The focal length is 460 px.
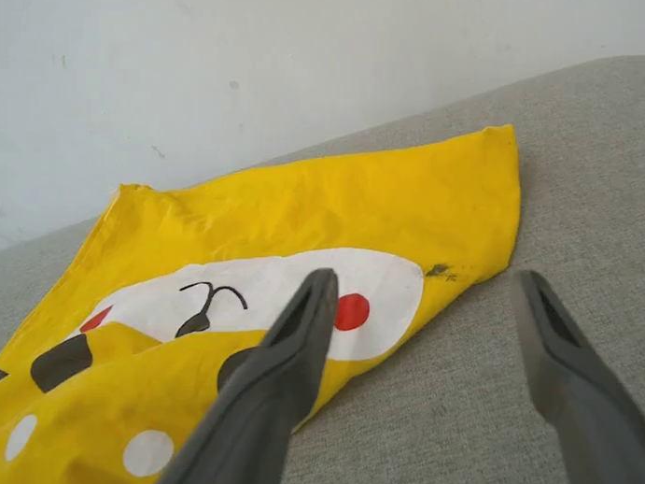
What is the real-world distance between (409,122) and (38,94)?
418mm

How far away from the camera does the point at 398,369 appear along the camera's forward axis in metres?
0.219

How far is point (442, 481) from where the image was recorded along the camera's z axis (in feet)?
0.587

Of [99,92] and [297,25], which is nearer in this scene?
[297,25]

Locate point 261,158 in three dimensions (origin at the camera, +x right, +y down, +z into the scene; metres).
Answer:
(-0.075, -0.106, 0.613)

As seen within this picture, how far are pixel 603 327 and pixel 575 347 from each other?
144 millimetres

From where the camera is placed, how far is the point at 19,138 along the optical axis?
1.994ft

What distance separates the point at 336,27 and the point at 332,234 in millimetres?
308

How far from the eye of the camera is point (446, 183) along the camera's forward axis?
0.282m

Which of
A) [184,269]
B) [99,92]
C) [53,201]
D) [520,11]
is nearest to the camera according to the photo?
[184,269]

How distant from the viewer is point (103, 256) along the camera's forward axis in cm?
39.2

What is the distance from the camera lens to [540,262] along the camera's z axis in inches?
9.15

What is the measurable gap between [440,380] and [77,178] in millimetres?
576

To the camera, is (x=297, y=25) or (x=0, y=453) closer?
(x=0, y=453)

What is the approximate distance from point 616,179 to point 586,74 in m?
0.182

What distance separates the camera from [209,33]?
516 mm

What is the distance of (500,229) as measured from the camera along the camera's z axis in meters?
0.249

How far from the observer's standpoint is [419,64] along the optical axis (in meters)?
0.524

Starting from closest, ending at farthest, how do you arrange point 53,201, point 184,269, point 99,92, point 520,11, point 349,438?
point 349,438, point 184,269, point 520,11, point 99,92, point 53,201

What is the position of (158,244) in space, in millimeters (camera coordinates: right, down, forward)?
(-119, 1, 378)

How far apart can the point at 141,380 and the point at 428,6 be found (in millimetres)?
454

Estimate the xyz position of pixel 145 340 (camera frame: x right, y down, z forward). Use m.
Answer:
(-0.087, 0.049, 0.257)

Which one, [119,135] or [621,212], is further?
[119,135]
